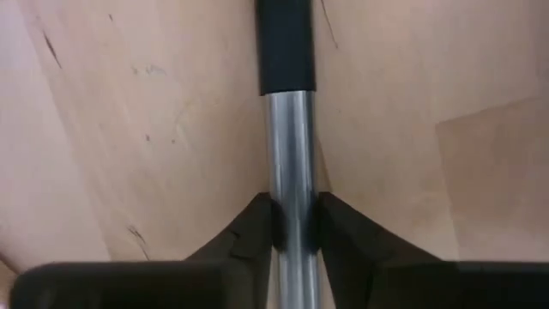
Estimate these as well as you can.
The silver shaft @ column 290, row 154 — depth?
8.9 cm.
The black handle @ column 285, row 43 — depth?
8.5 cm.
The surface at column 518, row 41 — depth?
9.7 cm.
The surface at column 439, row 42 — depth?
9.4 cm.
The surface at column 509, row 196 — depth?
10.6 cm.
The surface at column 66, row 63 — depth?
8.4 cm.
